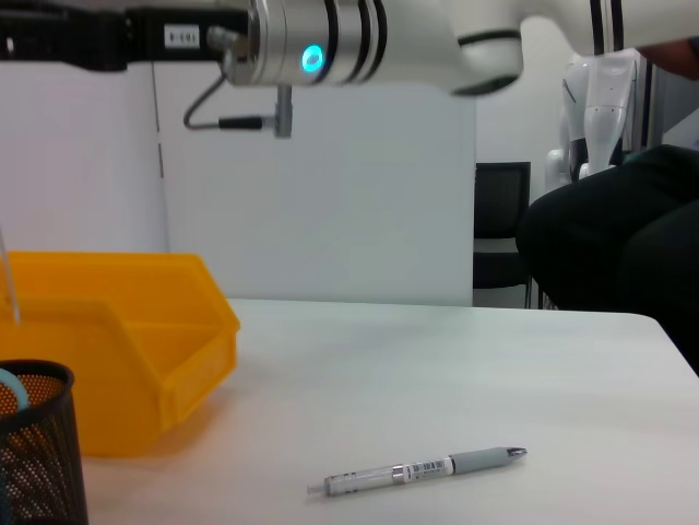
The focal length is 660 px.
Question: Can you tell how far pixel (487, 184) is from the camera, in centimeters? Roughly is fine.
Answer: Pixel (487, 184) sits about 253 cm away.

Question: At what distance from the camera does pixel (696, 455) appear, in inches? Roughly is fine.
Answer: I'd estimate 18 in.

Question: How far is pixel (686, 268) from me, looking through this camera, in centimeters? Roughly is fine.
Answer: Around 101 cm.

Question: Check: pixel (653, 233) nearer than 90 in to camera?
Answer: yes

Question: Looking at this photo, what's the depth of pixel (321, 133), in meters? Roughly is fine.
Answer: Somewhere near 0.81 m.

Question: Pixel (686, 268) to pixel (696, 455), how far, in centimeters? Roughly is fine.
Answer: My estimate is 64 cm.

